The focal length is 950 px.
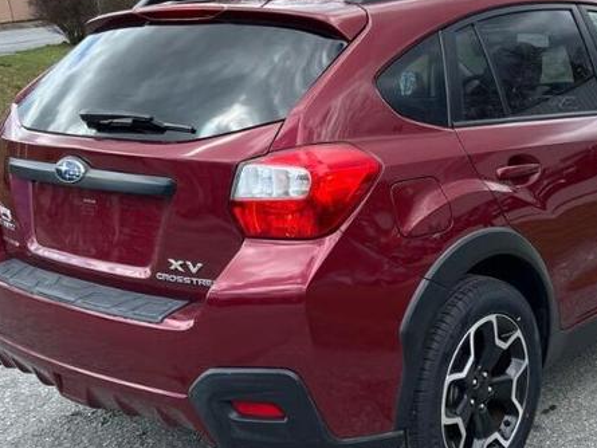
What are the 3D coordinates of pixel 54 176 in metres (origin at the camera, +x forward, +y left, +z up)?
(3.20, 0.78, 0.15)

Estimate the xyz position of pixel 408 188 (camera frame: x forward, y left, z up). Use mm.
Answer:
(2838, -329, 106)

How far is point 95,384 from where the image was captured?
3057 mm

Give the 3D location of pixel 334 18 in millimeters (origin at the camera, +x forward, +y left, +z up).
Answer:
(3009, -116, 646)

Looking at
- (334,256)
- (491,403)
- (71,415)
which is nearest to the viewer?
(334,256)

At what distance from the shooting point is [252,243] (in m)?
2.73

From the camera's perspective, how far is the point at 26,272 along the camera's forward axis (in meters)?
3.37

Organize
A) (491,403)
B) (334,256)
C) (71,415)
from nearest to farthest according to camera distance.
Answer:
(334,256) → (491,403) → (71,415)

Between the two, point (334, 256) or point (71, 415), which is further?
point (71, 415)

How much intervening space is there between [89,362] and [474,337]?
47.6 inches

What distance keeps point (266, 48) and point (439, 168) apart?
2.15 ft

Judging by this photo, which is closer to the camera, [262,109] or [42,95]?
[262,109]

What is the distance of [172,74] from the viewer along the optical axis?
3126 millimetres

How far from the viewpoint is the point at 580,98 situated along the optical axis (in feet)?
11.9

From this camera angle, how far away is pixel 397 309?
110 inches

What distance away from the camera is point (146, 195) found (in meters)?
2.89

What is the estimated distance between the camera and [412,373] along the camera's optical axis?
9.40ft

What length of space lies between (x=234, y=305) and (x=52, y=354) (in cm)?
82

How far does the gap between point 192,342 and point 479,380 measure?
97cm

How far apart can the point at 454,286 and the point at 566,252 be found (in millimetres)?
685

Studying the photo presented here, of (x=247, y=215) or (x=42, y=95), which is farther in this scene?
(x=42, y=95)

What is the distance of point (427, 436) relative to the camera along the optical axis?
9.58 feet

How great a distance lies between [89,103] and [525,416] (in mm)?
1827
